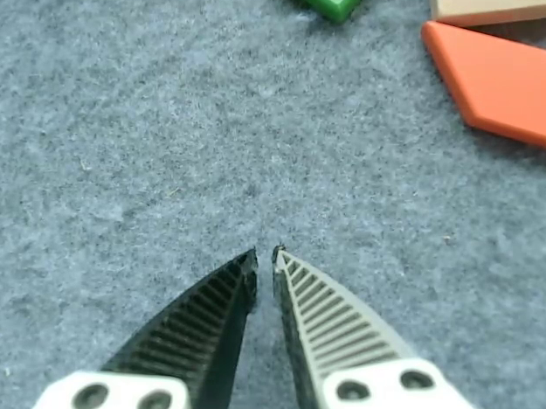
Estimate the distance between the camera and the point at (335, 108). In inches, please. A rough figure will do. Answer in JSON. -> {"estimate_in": 5}
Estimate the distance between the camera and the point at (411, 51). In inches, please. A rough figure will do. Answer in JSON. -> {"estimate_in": 5}
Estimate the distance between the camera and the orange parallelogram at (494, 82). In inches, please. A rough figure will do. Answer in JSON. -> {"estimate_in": 4}
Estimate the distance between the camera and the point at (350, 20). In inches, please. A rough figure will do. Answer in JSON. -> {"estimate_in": 5}
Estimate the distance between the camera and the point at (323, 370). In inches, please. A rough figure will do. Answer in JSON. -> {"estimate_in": 3}
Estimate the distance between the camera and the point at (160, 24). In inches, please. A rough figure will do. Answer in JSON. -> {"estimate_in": 6}
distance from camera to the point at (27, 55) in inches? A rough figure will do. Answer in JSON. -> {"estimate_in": 6}
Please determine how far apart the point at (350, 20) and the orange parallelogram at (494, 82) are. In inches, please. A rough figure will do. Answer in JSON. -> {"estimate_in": 2}
